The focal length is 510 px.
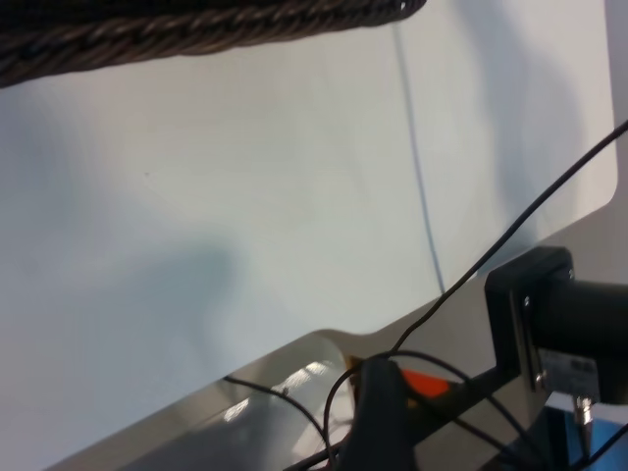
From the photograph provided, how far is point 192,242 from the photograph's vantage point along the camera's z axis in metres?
0.265

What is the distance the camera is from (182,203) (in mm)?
260

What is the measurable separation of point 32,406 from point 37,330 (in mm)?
34

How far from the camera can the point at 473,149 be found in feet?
1.294

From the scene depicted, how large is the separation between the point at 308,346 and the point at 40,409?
9.09 inches

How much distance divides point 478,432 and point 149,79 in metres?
0.312

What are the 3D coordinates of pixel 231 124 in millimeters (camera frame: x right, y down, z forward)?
(-48, -52, 273)

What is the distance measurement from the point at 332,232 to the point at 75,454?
0.580 ft

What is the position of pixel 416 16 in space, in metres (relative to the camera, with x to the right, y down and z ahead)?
(0.066, -0.140, 0.350)

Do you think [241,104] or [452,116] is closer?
[241,104]

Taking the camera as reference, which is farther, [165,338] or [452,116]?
[452,116]

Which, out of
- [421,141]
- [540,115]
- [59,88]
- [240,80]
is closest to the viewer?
[59,88]

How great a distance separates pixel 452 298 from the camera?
1.275 ft

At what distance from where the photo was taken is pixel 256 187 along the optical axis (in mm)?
285

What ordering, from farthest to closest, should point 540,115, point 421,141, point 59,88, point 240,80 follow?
point 540,115, point 421,141, point 240,80, point 59,88

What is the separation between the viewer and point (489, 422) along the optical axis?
1.197ft

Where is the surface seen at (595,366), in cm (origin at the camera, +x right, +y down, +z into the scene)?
(18.6, 9.8, 34.8)

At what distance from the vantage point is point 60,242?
22.9 centimetres

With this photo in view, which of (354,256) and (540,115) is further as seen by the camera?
(540,115)

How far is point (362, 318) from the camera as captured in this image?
337 millimetres

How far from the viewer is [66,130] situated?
22.7 cm

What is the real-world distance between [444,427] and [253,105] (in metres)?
0.246
